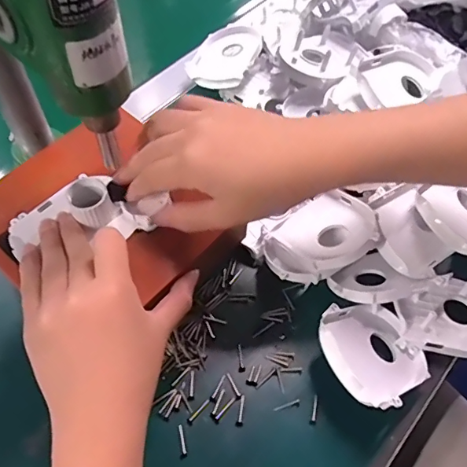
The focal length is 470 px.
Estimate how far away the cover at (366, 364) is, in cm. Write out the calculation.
Endpoints: (329, 306), (402, 405)
Actual span ≈ 8.7 cm
Span in the image = sqrt((402 - 329)^2 + (405 - 306)^2) = 123 px
Depth = focal length * actual span / span in the image = 470 * 8.7 / 123 = 33.2 cm
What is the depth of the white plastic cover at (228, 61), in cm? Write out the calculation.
Endpoints: (248, 26), (202, 87)
Actual span ≈ 8.1 cm
Span in the image = sqrt((248 - 202)^2 + (87 - 26)^2) = 76 px
Depth = focal length * actual span / span in the image = 470 * 8.1 / 76 = 50.1 cm
